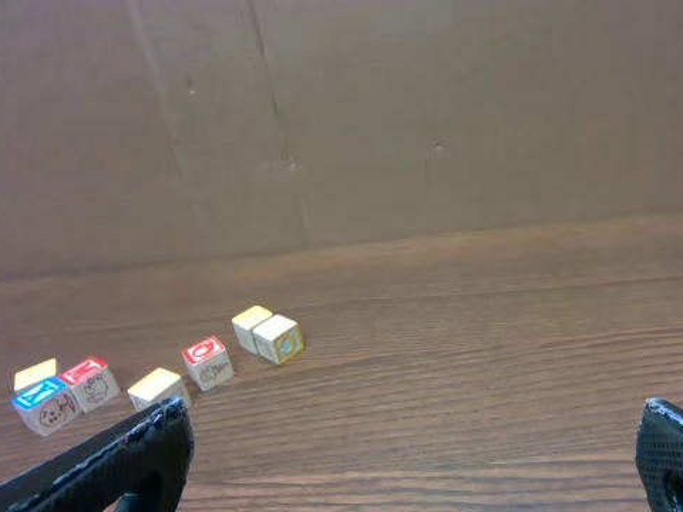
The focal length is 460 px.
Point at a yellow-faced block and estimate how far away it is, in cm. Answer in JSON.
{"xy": [161, 386], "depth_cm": 36.3}
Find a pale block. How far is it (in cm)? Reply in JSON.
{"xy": [91, 381], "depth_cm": 39.0}
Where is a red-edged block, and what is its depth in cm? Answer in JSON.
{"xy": [205, 356], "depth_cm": 39.2}
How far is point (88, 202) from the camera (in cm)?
63.4
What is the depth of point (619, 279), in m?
0.473
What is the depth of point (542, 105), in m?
0.564
